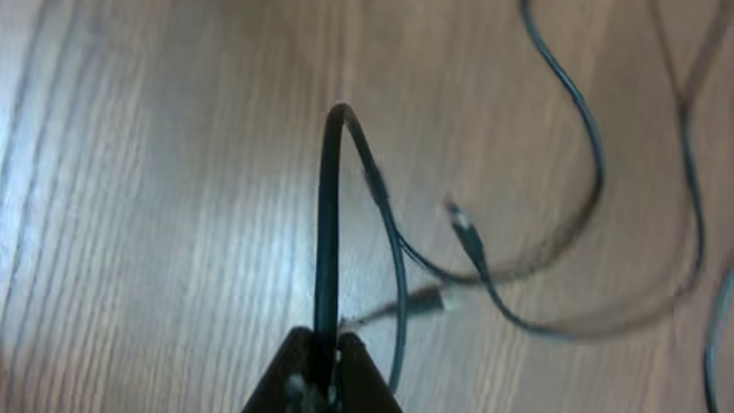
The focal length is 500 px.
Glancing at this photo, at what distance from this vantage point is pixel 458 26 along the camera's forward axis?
1.060 feet

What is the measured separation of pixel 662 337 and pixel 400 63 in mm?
287

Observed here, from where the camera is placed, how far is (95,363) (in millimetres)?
308

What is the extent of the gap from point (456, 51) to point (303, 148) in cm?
11.9

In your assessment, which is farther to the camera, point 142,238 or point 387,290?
point 387,290

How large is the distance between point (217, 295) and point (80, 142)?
0.126m

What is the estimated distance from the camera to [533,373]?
37.7 cm

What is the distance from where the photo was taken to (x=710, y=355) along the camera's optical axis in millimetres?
409

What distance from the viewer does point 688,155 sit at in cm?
37.6

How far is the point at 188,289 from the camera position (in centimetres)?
31.3

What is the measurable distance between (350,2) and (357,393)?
0.282 m

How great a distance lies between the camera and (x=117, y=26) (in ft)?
0.914

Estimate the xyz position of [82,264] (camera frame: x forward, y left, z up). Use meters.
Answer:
(0.296, 0.176, -0.036)

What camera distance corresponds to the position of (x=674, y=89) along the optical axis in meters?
0.365

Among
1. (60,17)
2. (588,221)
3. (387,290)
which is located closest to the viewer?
(60,17)

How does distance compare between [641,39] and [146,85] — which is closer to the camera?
[146,85]

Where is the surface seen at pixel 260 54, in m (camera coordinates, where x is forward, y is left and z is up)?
(0.299, 0.066, 0.094)
